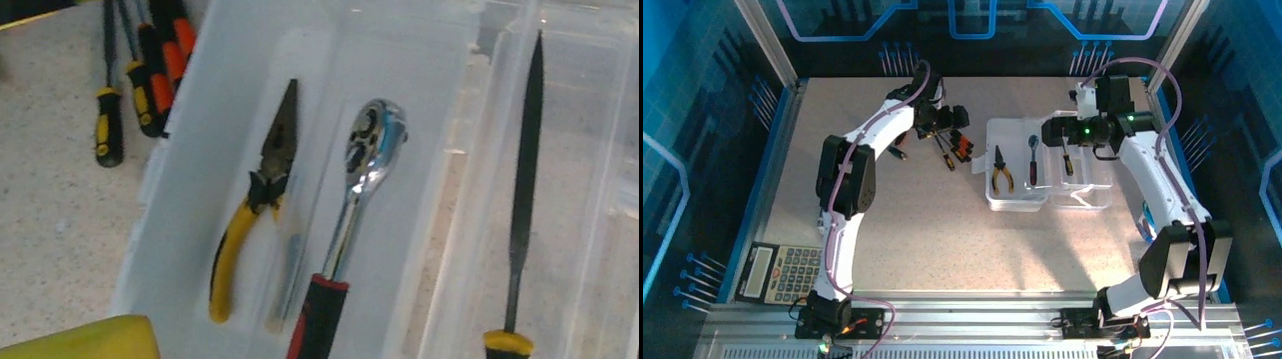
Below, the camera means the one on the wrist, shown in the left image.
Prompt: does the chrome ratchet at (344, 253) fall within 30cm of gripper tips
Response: Yes

